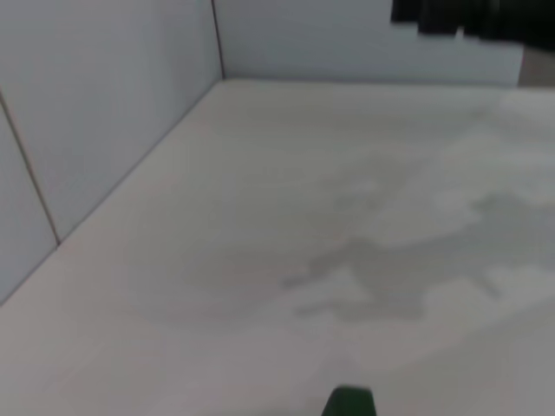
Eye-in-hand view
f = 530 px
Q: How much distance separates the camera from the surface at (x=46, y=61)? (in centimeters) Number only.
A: 42.6
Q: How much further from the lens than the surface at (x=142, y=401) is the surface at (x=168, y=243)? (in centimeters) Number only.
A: 13.0
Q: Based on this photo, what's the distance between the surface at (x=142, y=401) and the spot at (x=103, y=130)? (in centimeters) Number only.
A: 27.7
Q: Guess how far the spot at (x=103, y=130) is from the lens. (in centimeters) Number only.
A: 51.1
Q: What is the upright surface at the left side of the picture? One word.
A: wall
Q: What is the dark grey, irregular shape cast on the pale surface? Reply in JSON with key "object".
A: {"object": "shadow"}
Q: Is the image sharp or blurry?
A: Somewhat blurry
